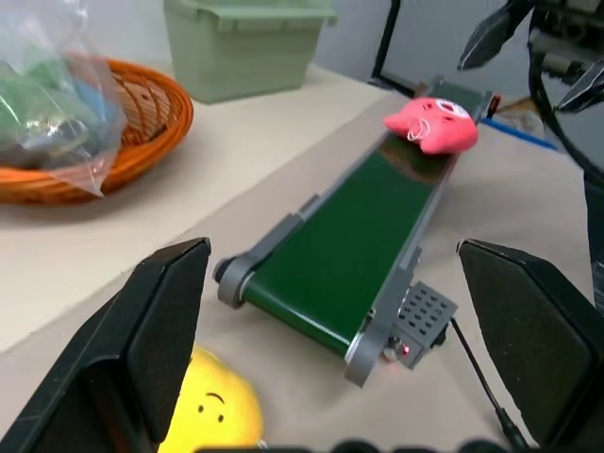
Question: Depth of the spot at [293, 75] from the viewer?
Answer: Maybe 68.0 centimetres.

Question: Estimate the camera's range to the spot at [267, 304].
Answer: Roughly 22.0 centimetres.

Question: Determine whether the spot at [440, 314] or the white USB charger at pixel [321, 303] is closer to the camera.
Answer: There isn't a white USB charger in this view.

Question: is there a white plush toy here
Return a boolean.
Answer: False

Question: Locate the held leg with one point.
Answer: I don't see any held leg in this image.

